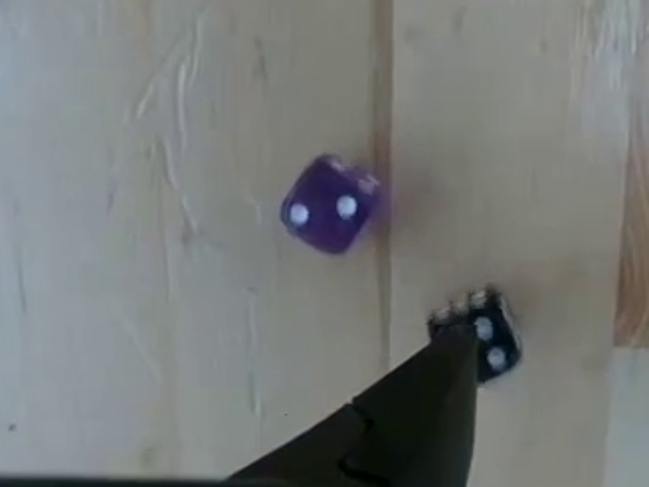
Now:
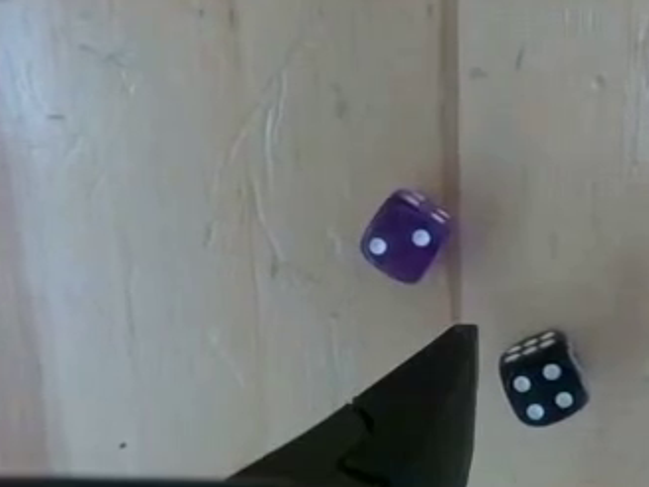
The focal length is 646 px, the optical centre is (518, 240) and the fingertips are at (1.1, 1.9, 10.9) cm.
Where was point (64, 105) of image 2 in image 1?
out of view
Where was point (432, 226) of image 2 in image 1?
[359, 194]
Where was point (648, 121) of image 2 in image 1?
[592, 90]
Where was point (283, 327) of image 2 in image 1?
[195, 300]
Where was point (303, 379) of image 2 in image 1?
[216, 356]
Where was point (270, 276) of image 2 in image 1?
[181, 244]
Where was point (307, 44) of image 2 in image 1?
out of view
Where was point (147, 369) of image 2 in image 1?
[40, 344]
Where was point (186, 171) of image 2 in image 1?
[86, 126]
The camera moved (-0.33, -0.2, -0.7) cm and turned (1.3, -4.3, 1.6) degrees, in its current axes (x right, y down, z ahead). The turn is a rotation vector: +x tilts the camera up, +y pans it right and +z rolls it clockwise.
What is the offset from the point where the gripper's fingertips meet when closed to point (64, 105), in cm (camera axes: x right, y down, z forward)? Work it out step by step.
Match in image 1: out of view, so can't triangulate
Depth ≈ 13.0 cm
Right of the camera = (x − centre x) × depth ÷ focal length = (64 − 518) × 13.0 ÷ 646 = -9.1 cm
Down from the camera = (y − centre y) × depth ÷ focal length = (105 − 240) × 13.0 ÷ 646 = -2.7 cm
Offset = (right, down, depth) − fingertips = (-9.1, -2.7, 13.0) − (1.1, 1.9, 10.9) = (-10.2, -4.6, 2.1) cm
Between the fingers? no
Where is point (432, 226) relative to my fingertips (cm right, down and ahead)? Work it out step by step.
Match in image 1: (359, 194)
Lens distortion: small
With the camera's turn undone = (359, 194) rotated by (-1.3, 4.3, -1.6) degrees = (409, 213)
Disparity in x = 409 − 432 = -23 px
Pixels from centre = 409 − 518 = -109 px
Depth = (focal length × move right − pixels from centre × move ahead) ÷ disparity = (646 × (-0.33) − (-109) × (-0.7)) ÷ (-23) = (-213.18 − 76.3) ÷ (-23) = -289.48 ÷ (-23) = 12.6 cm
Right of the camera = (x − centre x) × depth ÷ focal length = (432 − 518) × 12.6 ÷ 646 = -1.7 cm
Down from the camera = (y − centre y) × depth ÷ focal length = (226 − 240) × 12.6 ÷ 646 = -0.3 cm
Offset = (right, down, depth) − fingertips = (-1.7, -0.3, 12.6) − (1.1, 1.9, 10.9) = (-2.8, -2.2, 1.7) cm
Between the fingers? no
